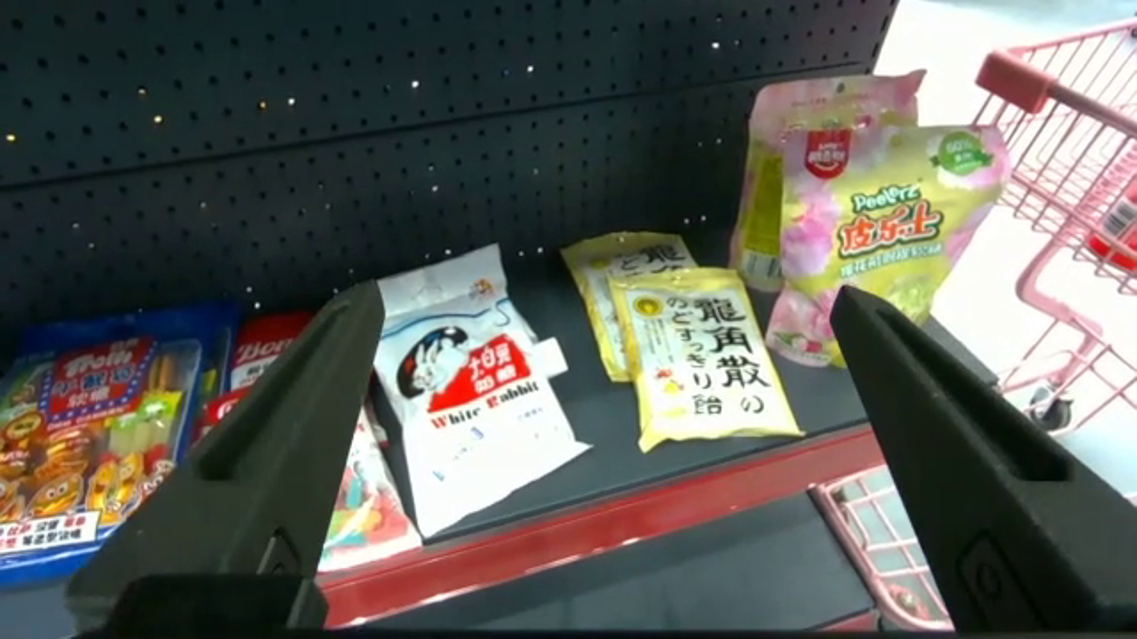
the white candy bag real width: 12.4 centimetres
the cart z distance from camera: 44.1 centimetres
3D dist the white candy bag seen at (487, 432) to the cart seen at (1079, 162): 49.6 centimetres
the white candy bag depth: 45.3 centimetres
